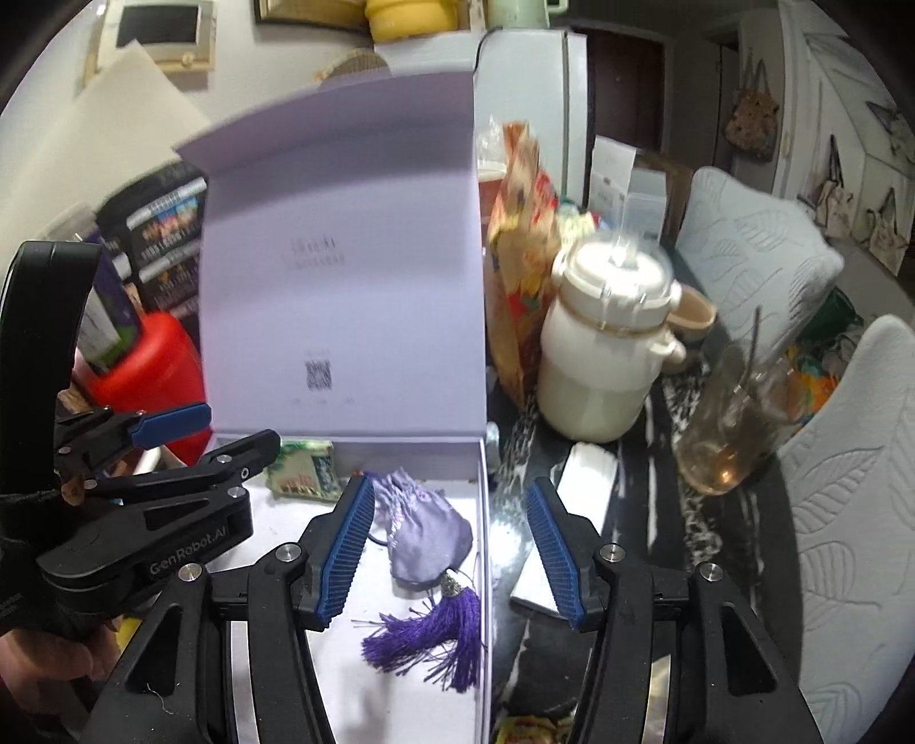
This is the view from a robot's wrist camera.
Q: What's the actual width across the lilac pouch in centimeters? A rough figure will do.
A: 5 centimeters
Q: What's the depth to the lilac pouch in centimeters? A rough figure will do.
A: 21 centimeters
Q: Where along the depth axis is the purple tassel, counting from the camera in centimeters? A rough figure will do.
A: 18 centimeters
Q: Please tell me the depth of the white box as seen from the camera. Give it in centimeters. A rough figure will do.
A: 20 centimeters
Q: What's the camera depth reading for the cluttered tabletop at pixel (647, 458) in centimeters? A rough figure will do.
A: 27 centimeters
